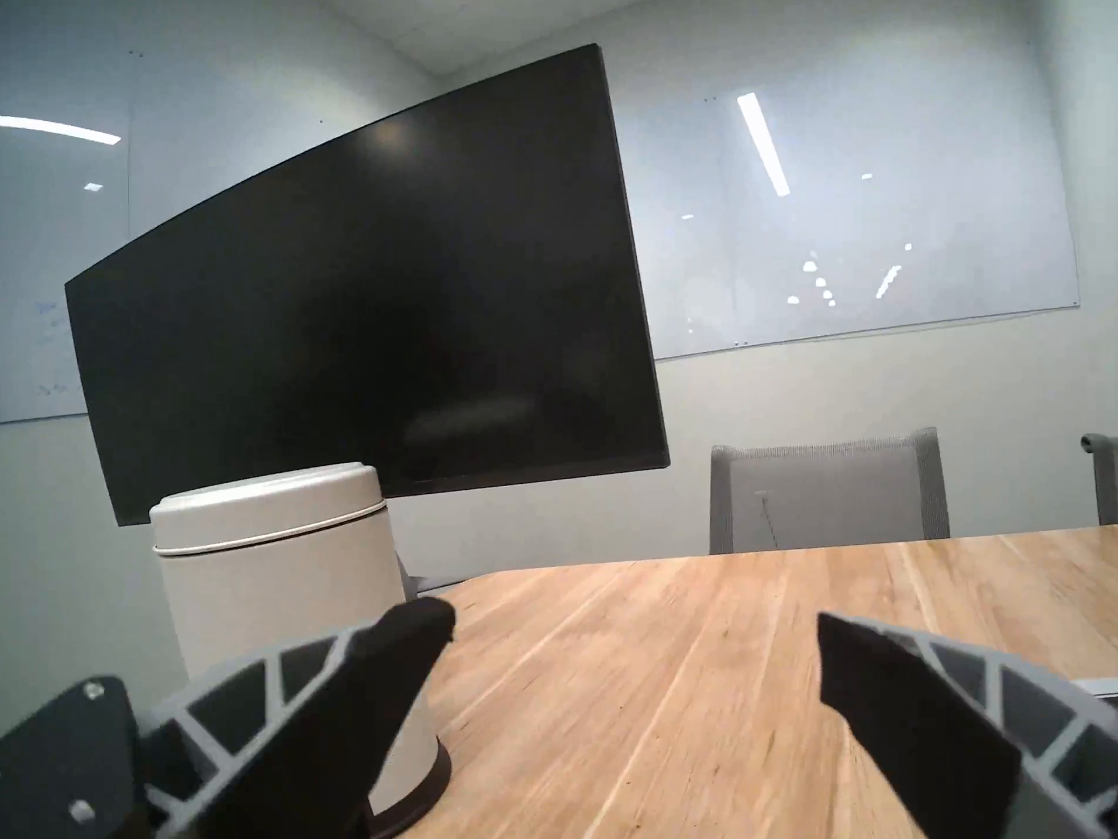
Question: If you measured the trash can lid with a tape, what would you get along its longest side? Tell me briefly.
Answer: Looks like 151 millimeters.

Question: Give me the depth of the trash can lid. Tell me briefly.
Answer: Looks like 337 millimeters.

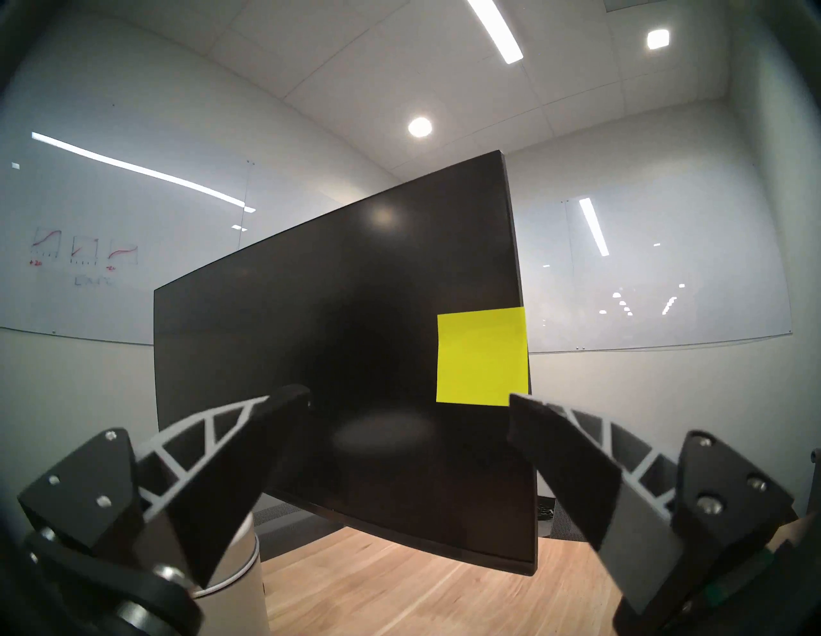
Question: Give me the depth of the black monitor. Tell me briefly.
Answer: Looks like 350 millimeters.

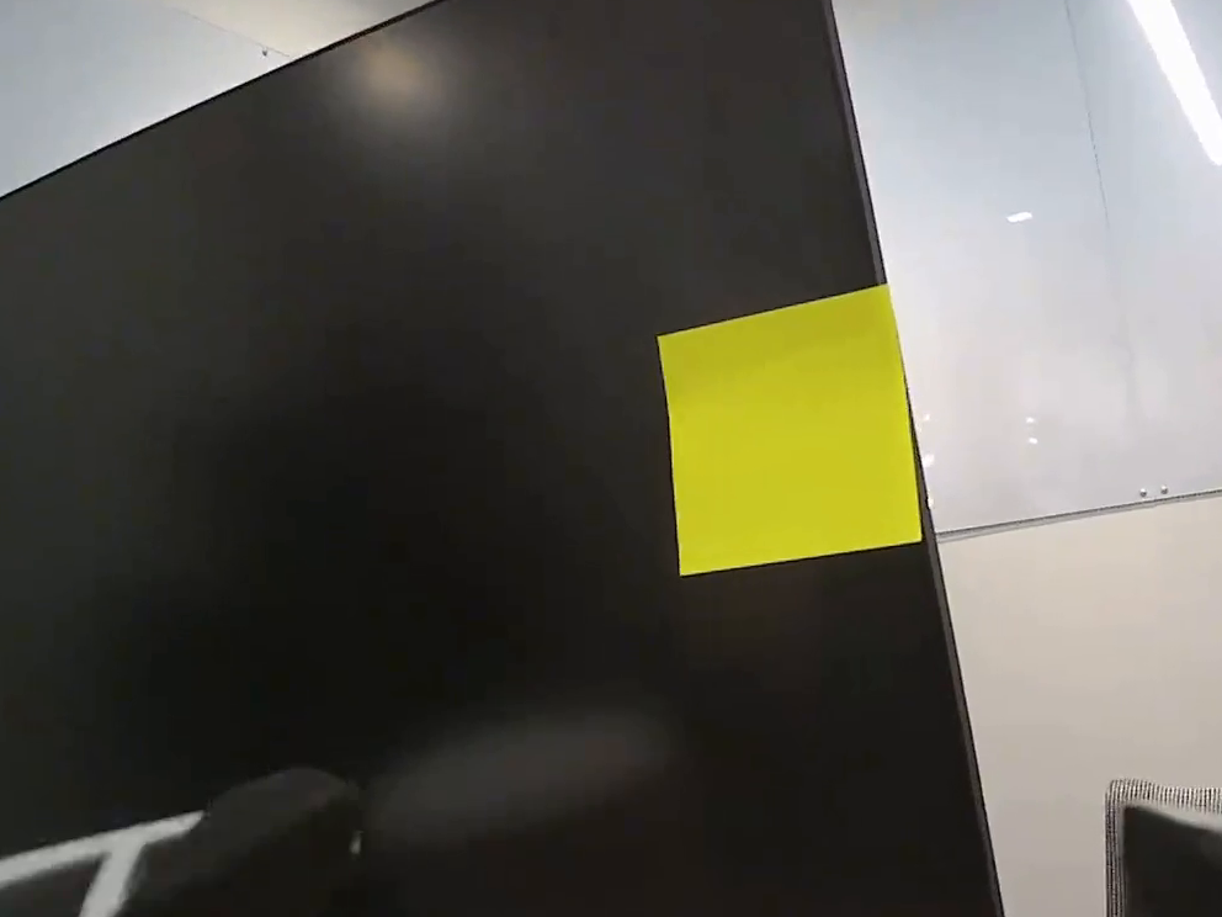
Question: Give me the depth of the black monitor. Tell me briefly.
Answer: Looks like 443 millimeters.

